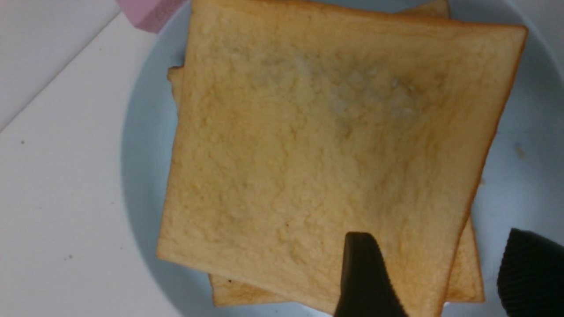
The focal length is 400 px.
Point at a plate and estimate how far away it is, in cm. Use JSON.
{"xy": [146, 145], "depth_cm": 19.5}
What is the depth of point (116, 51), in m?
0.21
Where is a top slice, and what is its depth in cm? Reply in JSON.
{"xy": [334, 145], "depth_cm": 16.2}
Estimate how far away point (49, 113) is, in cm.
22.9
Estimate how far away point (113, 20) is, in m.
0.21
